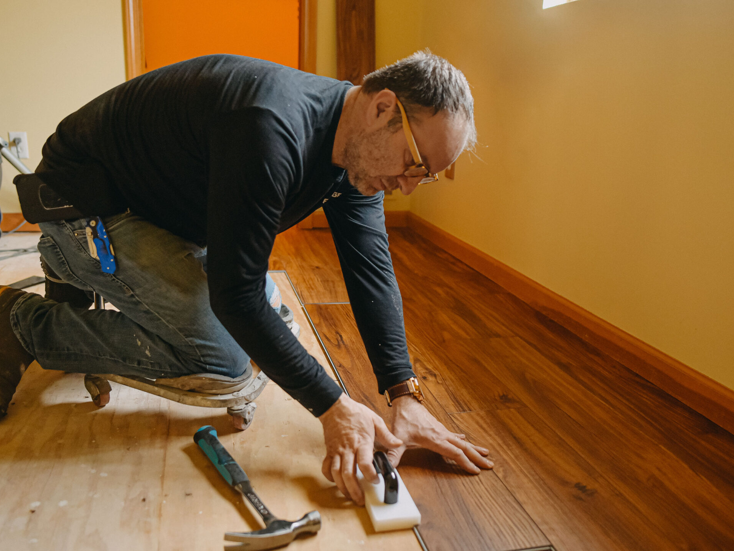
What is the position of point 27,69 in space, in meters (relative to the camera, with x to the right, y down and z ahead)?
(-1.85, -1.12, 3.10)

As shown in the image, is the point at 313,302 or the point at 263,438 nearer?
the point at 263,438

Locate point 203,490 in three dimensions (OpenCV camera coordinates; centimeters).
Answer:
(-31, 41, 108)

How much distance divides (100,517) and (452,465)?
682 mm

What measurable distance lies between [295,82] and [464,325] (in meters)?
1.25

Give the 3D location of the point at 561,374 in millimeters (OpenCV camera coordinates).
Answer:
(576, 294, 1681)

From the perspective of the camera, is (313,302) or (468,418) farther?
(313,302)

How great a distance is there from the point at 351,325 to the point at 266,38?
3.25m

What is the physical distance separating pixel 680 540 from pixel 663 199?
96 centimetres

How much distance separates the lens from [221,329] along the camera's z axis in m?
1.26

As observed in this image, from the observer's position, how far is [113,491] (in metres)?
1.07

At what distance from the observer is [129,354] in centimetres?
123

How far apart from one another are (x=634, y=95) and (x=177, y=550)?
169cm

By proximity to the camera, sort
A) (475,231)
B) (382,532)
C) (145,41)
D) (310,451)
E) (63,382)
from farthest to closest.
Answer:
(145,41)
(475,231)
(63,382)
(310,451)
(382,532)

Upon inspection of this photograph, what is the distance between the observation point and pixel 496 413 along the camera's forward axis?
1444 millimetres

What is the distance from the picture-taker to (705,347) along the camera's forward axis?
4.91 feet

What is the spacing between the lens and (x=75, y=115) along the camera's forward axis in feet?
4.10

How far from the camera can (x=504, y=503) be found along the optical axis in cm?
109

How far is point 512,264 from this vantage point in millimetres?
2462

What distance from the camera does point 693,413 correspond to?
1492mm

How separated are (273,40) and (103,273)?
12.1 ft

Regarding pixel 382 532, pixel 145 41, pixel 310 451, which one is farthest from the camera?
pixel 145 41

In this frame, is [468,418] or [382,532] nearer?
[382,532]
